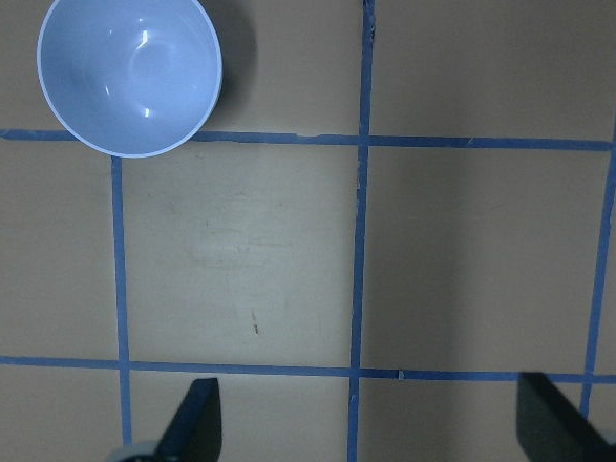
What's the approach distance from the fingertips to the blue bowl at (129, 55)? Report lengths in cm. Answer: ~30.7 cm.
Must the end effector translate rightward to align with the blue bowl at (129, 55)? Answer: No.
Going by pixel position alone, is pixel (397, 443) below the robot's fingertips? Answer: Yes.
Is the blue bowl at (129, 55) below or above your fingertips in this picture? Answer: Above.
